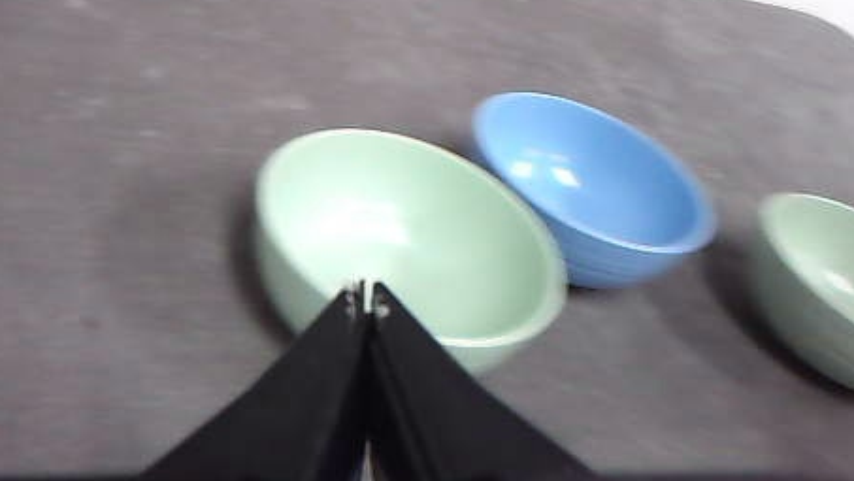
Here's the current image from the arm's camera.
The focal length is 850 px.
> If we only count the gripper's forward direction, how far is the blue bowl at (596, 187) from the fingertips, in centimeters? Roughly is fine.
37
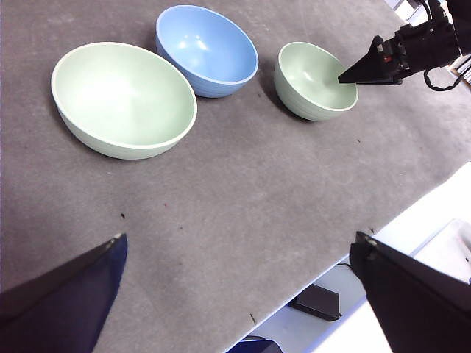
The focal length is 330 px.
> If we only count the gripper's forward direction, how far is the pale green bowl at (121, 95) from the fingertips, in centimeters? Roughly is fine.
28
